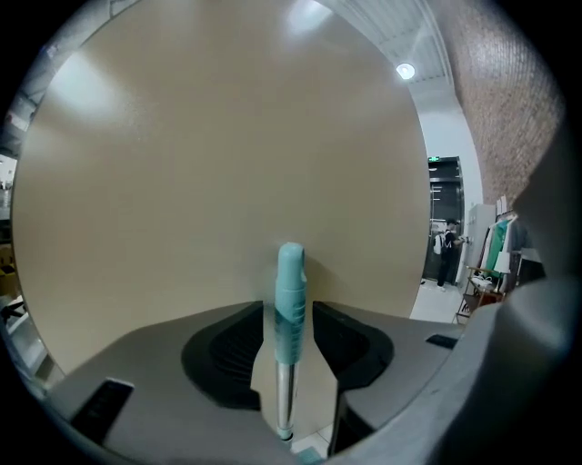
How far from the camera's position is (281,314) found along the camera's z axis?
0.09 meters

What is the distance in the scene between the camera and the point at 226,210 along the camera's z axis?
0.287 ft

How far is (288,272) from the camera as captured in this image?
0.09m

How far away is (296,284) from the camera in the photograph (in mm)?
89

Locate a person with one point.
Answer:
(447, 249)

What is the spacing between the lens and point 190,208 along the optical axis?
0.263 feet

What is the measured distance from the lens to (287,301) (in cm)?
8.9
